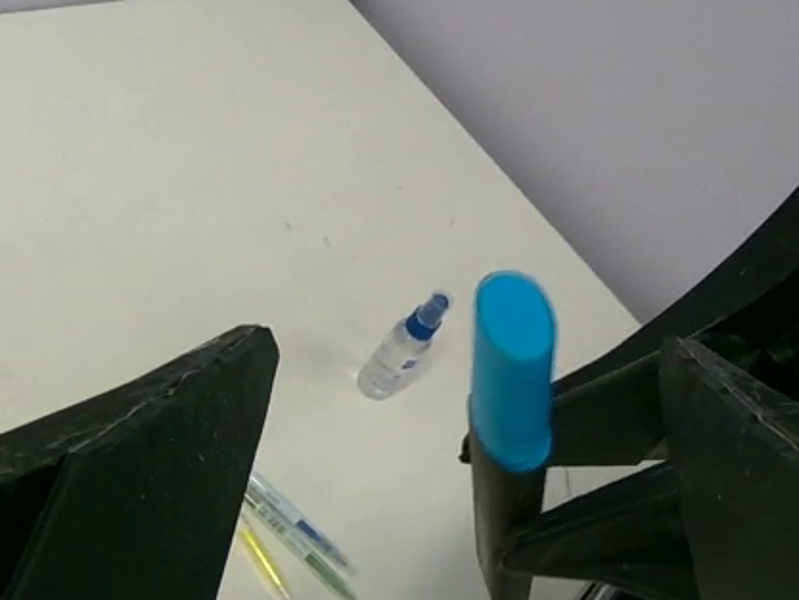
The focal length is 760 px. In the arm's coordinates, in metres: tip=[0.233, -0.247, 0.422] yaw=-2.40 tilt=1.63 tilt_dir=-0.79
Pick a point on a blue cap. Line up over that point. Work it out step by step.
Blue cap: at (516, 323)
Going straight down, the gripper lands at: (461, 347)
Gap right in the image ~ 0.006 m
Gap up in the image ~ 0.001 m
Image right, in the arm's axes = (cos(yaw), sin(yaw)) = (cos(-2.40), sin(-2.40)) = (-0.737, -0.675)
Image up, in the arm's axes = (-sin(yaw), cos(yaw)) = (0.675, -0.737)
Move = gap right * image right + gap up * image up = 0.006 * (-0.737, -0.675) + 0.001 * (0.675, -0.737) = (-0.004, -0.005) m
Target = tip + move = (0.233, -0.247) + (-0.004, -0.005) = (0.229, -0.252) m
Length of the move = sqrt((-0.004)**2 + (-0.005)**2) = 0.006 m
Already lined up (within 0.02 m)? 0.006 < 0.02, so yes
